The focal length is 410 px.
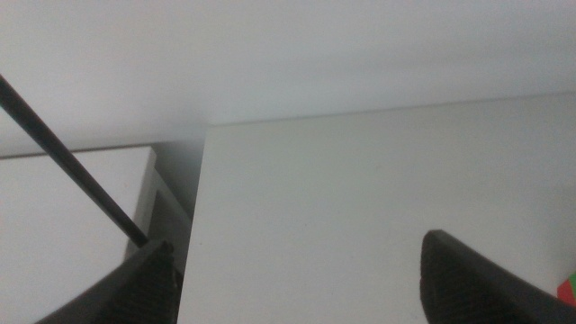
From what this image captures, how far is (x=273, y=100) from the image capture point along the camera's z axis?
26.20 inches

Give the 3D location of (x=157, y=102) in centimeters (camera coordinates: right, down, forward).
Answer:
(-22.0, -10.2, 66.9)

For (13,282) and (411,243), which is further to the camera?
(13,282)

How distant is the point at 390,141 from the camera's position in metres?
0.66

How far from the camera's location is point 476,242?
0.54 meters

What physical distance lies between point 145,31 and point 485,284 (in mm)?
569

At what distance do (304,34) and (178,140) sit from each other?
32.4 cm

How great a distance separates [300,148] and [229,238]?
190 mm

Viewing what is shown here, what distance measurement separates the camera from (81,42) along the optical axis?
572mm

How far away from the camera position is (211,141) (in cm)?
72.3

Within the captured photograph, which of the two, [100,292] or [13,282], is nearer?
[100,292]

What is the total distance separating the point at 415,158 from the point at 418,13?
0.21m

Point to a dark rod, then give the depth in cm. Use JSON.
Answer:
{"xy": [67, 157], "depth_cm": 41.2}

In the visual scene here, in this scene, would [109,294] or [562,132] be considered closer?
[109,294]

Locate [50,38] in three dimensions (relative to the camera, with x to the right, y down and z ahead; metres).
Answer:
(-0.335, -0.175, 0.567)

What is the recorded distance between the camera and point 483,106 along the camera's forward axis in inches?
26.25

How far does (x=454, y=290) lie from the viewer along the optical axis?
0.320 ft

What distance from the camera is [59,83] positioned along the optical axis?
2.082 ft
